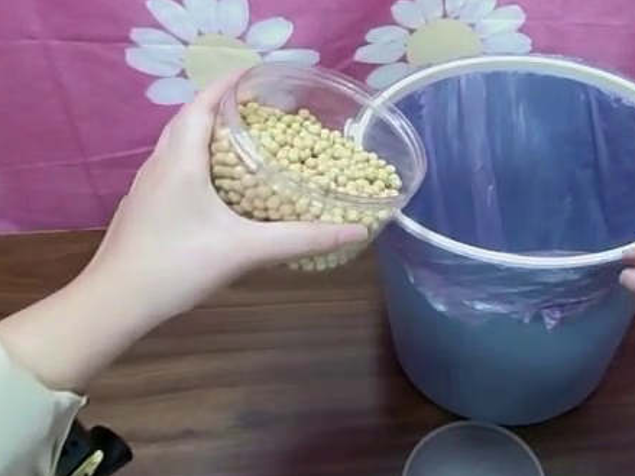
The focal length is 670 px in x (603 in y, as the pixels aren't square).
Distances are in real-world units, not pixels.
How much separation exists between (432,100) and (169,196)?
30.2 centimetres

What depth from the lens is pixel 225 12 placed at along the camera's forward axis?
24.16 inches

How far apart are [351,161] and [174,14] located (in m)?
0.324

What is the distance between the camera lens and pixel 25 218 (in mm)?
852

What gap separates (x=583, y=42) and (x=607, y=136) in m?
0.147

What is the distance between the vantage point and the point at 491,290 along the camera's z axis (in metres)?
0.405

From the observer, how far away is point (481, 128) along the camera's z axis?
22.52 inches

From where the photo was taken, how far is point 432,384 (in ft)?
2.006

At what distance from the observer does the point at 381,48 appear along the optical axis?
66.4 cm

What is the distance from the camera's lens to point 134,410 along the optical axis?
679 millimetres

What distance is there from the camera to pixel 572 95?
21.81 inches

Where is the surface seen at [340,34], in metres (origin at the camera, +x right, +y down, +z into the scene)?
(0.020, -0.216, 0.627)

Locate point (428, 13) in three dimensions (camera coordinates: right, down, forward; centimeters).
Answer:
(10.8, -24.9, 63.6)

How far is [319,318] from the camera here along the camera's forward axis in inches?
28.46

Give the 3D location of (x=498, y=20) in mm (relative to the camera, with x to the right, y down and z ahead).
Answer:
(180, -243, 633)
